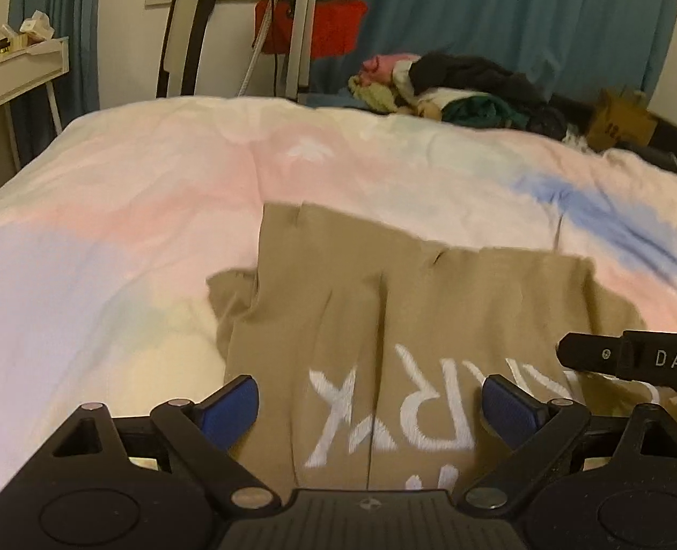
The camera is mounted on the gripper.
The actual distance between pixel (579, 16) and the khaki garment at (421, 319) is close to 71 inches.
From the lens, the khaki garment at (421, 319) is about 8 inches away.
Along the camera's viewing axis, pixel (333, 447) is 6 inches out.
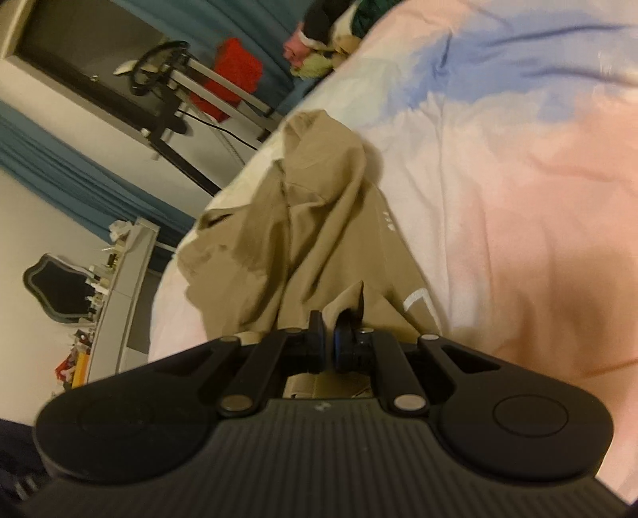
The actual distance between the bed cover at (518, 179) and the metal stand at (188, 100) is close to 42 inches.
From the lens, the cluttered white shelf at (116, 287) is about 48 inches away.
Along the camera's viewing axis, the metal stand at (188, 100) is 35 inches out.
